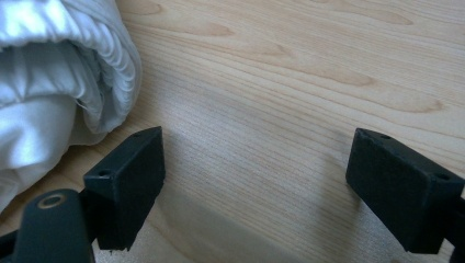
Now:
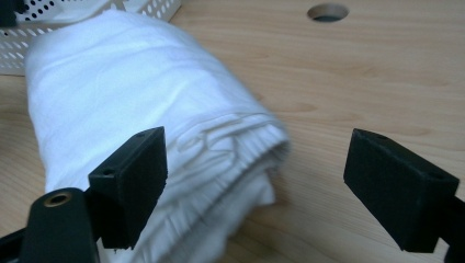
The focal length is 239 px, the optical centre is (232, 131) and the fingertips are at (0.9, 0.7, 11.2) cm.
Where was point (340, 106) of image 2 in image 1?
[266, 35]
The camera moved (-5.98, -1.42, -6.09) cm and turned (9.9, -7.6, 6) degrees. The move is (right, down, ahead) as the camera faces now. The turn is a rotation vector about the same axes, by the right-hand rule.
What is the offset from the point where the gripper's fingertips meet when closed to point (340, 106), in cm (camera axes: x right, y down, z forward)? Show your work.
In image 1: (266, 35)
Lens distortion: small
Without the rotation = (266, 35) rotated by (-9.9, 7.6, -6) degrees = (288, 74)
Disparity in x = 288 − 340 = -52 px
Pixels from centre = 288 − 232 = 56 px
Depth = (focal length × move right − pixels from centre × move ahead) ÷ disparity = (239 × (-5.98) − 56 × (-6.09)) ÷ (-52) = (-1429.22 − (-341.04)) ÷ (-52) = -1088.18 ÷ (-52) = 20.9 cm
Right of the camera = (x − centre x) × depth ÷ focal length = (340 − 232) × 20.9 ÷ 239 = 9.4 cm
Down from the camera = (y − centre y) × depth ÷ focal length = (106 − 131) × 20.9 ÷ 239 = -2.2 cm
Offset = (right, down, depth) − fingertips = (9.4, -2.2, 20.9) − (0.9, 0.7, 11.2) = (8.5, -2.9, 9.7) cm
Is that point where the fingertips would close? no
